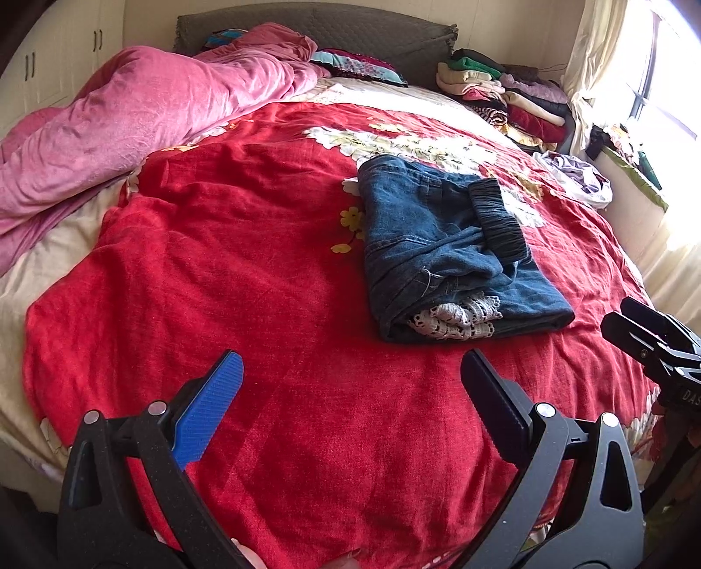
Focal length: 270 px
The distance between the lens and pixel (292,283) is 18.9 cm.
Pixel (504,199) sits 34.6 cm from the camera.
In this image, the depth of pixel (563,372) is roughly 17.1 cm.
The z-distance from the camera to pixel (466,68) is 123.0 cm.
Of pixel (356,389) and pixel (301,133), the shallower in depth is pixel (356,389).
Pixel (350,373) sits 15.2 cm from the camera.
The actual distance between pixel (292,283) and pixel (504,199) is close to 33.9 cm.
